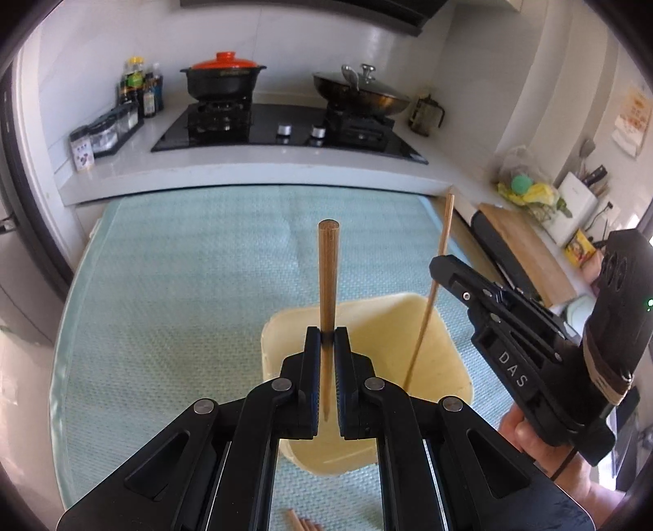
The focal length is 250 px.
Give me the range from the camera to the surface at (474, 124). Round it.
27 in
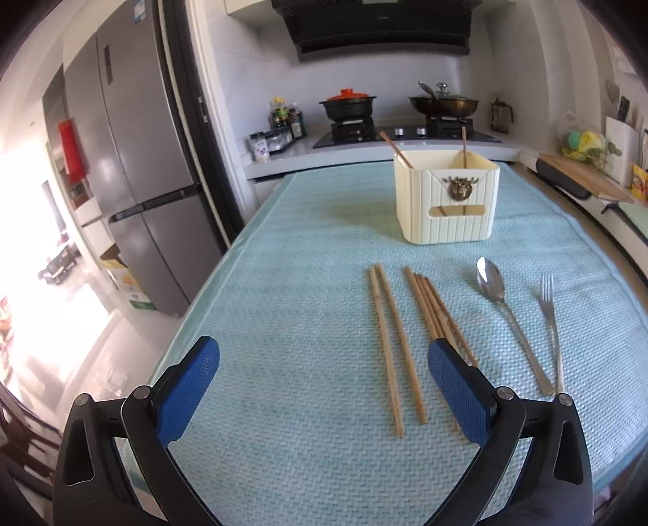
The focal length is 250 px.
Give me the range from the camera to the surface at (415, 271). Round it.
13 in
